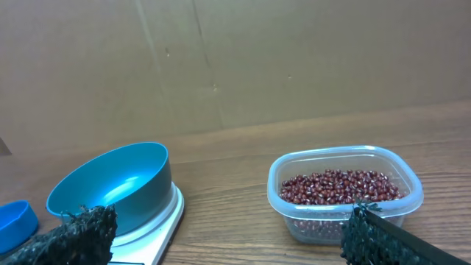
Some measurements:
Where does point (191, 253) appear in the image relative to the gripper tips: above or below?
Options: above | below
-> below
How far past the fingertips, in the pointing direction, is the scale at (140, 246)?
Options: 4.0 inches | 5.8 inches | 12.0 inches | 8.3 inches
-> 5.8 inches
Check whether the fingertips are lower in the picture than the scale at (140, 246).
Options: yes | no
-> no
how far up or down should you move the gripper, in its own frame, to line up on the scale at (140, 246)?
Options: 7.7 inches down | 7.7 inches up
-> 7.7 inches down
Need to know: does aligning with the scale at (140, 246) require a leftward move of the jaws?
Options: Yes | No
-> Yes
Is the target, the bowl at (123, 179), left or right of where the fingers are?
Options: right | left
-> left
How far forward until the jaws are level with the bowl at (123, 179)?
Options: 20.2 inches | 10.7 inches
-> 10.7 inches
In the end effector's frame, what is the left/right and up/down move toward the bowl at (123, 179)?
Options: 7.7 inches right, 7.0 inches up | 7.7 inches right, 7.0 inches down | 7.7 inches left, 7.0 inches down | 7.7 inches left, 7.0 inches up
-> 7.7 inches left, 7.0 inches down
